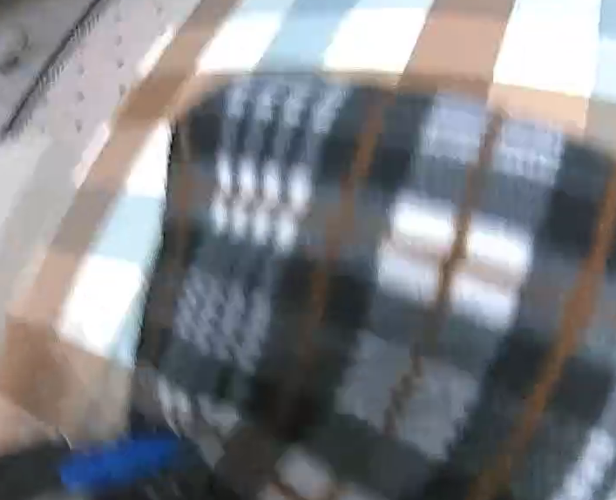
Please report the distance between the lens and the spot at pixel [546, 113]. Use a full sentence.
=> The range from the camera to the spot at pixel [546, 113] is 32.3 cm.
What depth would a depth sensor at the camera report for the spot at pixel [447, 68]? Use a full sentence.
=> The spot at pixel [447, 68] has a depth from the camera of 36.5 cm.
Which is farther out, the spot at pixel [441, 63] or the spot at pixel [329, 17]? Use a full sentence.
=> Between the spot at pixel [329, 17] and the spot at pixel [441, 63], the one that lies farther from the camera is the spot at pixel [329, 17].
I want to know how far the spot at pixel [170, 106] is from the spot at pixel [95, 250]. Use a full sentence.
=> The distance from the spot at pixel [170, 106] to the spot at pixel [95, 250] is 13.9 cm.
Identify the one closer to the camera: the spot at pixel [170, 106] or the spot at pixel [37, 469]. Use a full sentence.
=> Of the spot at pixel [170, 106] and the spot at pixel [37, 469], the shallower in depth is the spot at pixel [37, 469].
